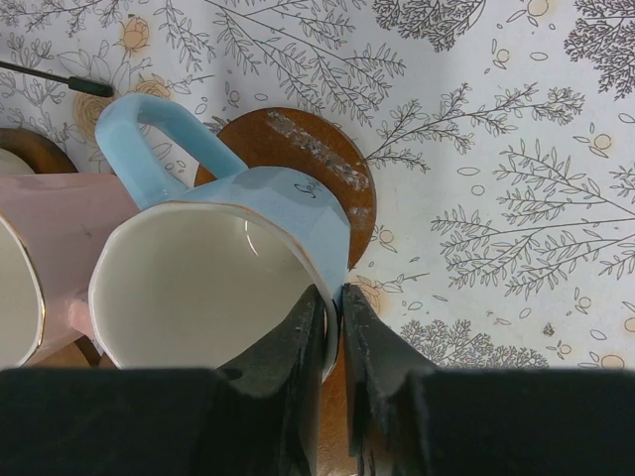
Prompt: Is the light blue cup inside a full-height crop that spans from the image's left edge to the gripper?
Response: Yes.

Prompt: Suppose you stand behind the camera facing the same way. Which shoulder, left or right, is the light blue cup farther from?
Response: Right.

